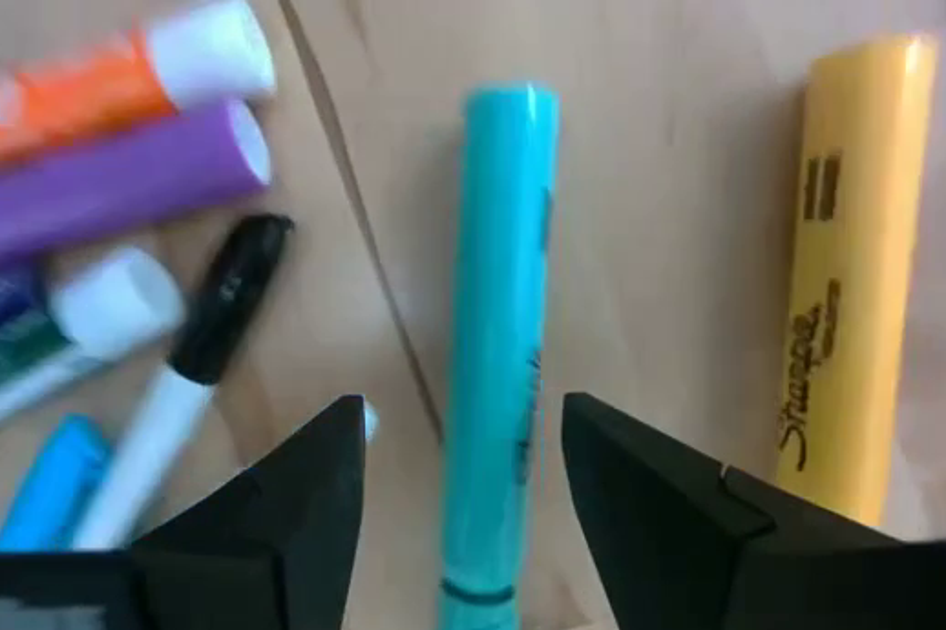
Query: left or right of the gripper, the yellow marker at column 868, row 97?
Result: Hmm, right.
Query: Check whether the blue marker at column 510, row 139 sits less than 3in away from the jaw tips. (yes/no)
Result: Yes
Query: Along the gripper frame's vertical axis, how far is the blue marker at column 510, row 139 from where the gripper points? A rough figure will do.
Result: The gripper's vertical error to the blue marker at column 510, row 139, expressed in its own frame, is 5cm up.
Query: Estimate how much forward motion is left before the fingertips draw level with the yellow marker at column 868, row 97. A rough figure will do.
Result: Estimated 1cm.
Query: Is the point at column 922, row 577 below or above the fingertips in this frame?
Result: In the frame, the point at column 922, row 577 is below the fingertips.
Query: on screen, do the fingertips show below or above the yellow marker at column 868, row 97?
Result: In the frame, the fingertips are below the yellow marker at column 868, row 97.
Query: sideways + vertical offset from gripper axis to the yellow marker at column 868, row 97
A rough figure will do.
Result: The gripper should go 7cm to the right and 6cm up.
